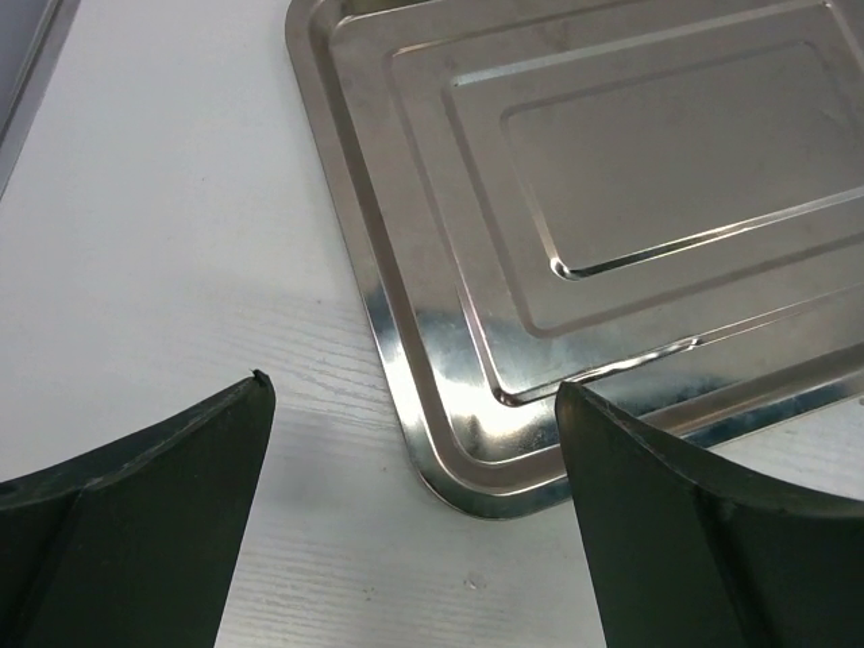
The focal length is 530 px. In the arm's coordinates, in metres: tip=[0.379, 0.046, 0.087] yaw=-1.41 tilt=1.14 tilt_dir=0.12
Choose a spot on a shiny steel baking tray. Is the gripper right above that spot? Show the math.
Shiny steel baking tray: at (608, 195)
Going straight down, the gripper lands at: (404, 414)
Error right in the image ≈ 0.091 m
Error up in the image ≈ 0.103 m
Image right, in the arm's axes = (cos(yaw), sin(yaw)) = (cos(-1.41), sin(-1.41)) = (0.160, -0.987)
Image up, in the arm's axes = (-sin(yaw), cos(yaw)) = (0.987, 0.160)
Move = error right · image right + error up · image up = 0.091 · (0.160, -0.987) + 0.103 · (0.987, 0.160) = (0.116, -0.073) m
Goal = tip + move = (0.379, 0.046) + (0.116, -0.073) = (0.495, -0.027) m
Length of the move = √(0.116² + (-0.073)²) = 0.137 m
Lined up (within 0.02 m)? 0.137 ≥ 0.02, so no
